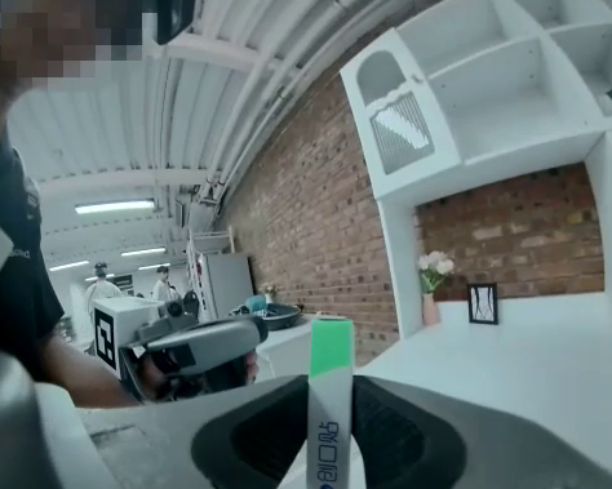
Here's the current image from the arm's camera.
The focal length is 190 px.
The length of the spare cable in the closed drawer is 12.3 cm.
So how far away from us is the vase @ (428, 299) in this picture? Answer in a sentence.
It's about 687 millimeters away.
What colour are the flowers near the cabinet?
The flowers are white.
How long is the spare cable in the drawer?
12.3 cm
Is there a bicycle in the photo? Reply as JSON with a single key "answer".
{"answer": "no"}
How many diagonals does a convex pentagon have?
A convex pentagon has five diagonals.
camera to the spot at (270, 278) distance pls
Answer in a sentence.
Its depth is about 2261 millimeters.
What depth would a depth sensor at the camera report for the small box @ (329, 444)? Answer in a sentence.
Its depth is about 71 millimeters.
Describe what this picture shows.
A gripper holds a small packet with a green end in a room with a brick wall, a white cabinet unit and a person holding another device at the left.
